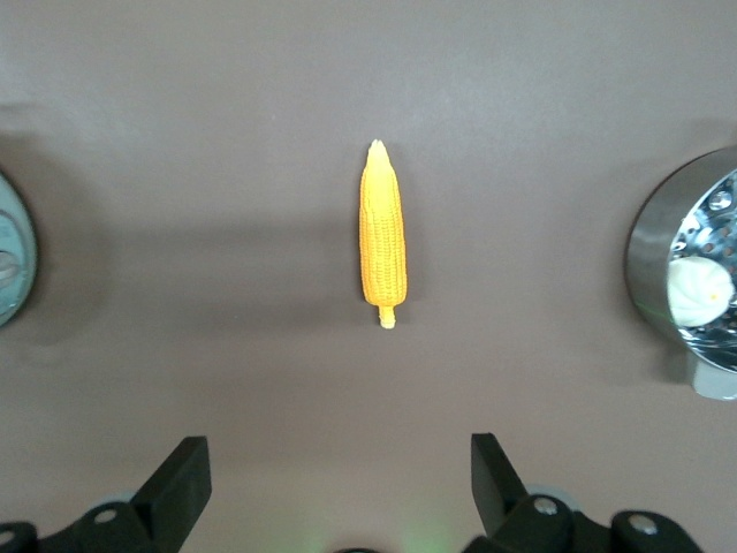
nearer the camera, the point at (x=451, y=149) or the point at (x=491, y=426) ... The point at (x=451, y=149).
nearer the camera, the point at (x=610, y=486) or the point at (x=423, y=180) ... The point at (x=423, y=180).
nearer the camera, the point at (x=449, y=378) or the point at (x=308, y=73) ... The point at (x=308, y=73).
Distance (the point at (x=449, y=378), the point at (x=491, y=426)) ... 3.5 inches.
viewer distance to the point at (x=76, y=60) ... 18.8 inches.
